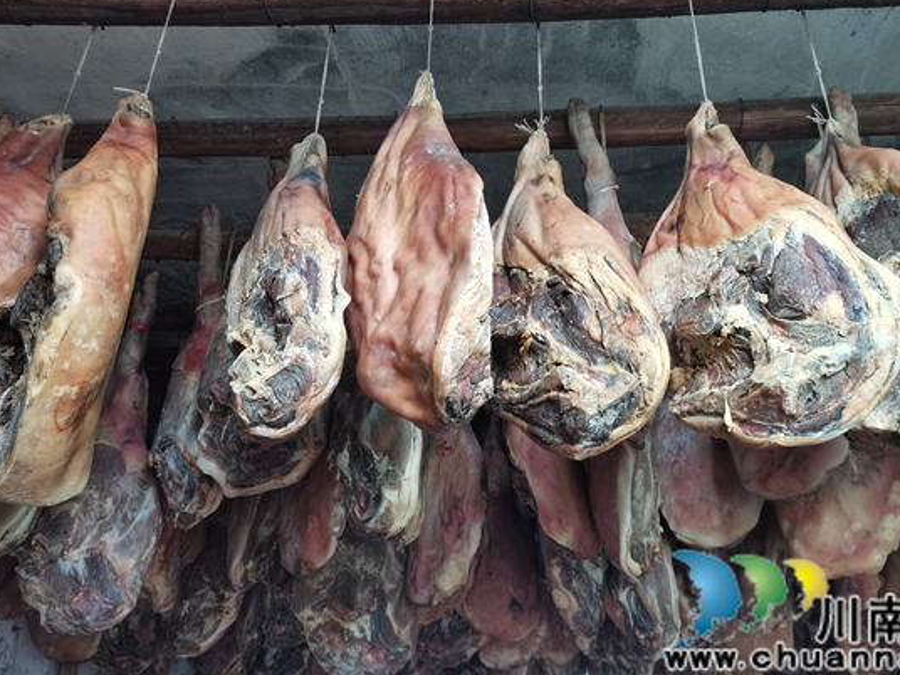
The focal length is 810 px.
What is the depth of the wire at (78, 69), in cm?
145.6
